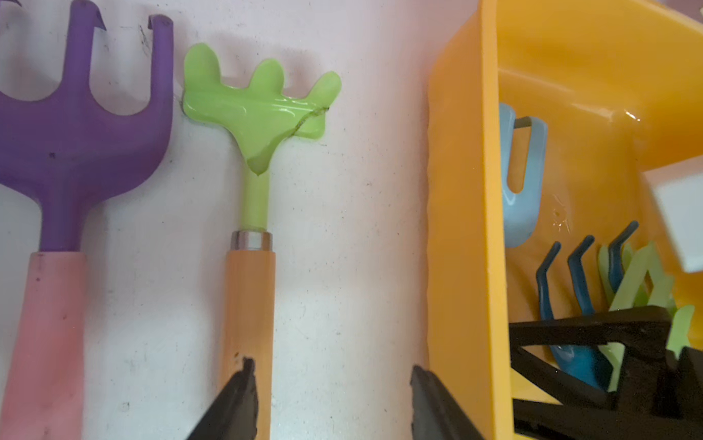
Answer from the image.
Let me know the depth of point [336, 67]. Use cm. Maybe 20.0 cm.
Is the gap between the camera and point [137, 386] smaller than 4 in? no
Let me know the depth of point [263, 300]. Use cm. About 14.9 cm.
